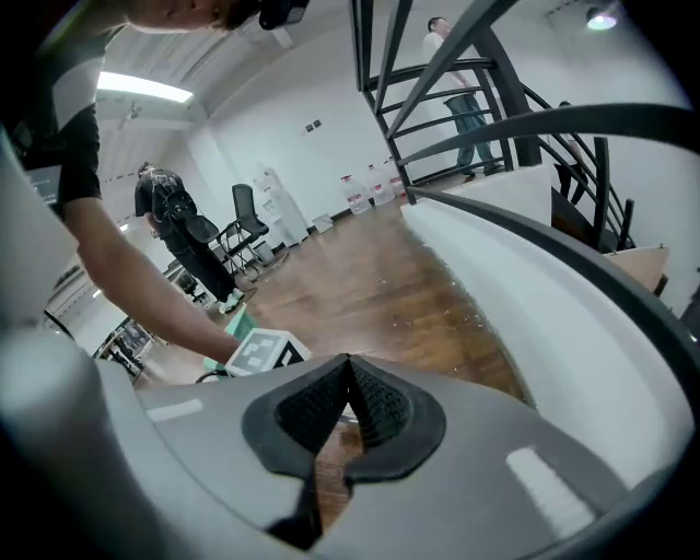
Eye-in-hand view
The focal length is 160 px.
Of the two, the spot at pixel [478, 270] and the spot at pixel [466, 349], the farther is the spot at pixel [478, 270].
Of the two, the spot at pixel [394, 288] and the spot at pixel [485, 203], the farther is the spot at pixel [394, 288].
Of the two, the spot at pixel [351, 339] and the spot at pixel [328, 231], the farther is the spot at pixel [328, 231].
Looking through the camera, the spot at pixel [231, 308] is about 1190 mm away.
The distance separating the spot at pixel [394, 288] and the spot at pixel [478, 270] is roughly 276 mm.
